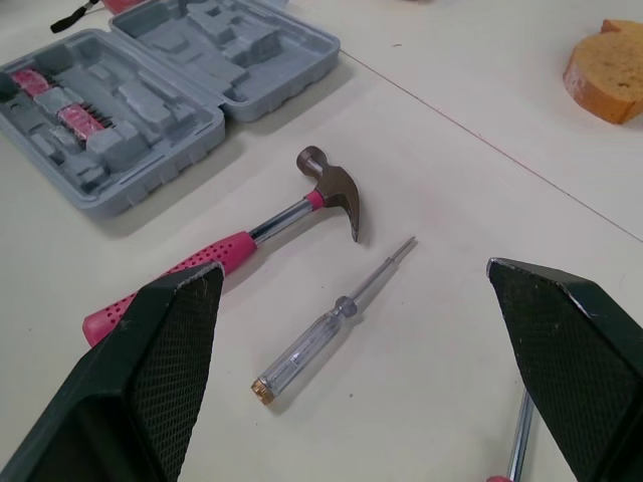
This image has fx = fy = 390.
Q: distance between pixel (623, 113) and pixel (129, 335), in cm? 37.5 centimeters
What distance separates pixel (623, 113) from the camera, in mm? 303 millimeters
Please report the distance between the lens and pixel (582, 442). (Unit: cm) 6.7 centimeters
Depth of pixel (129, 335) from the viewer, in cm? 6.4 centimeters
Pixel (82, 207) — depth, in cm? 24.1 centimeters
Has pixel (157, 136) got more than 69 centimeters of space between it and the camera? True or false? False
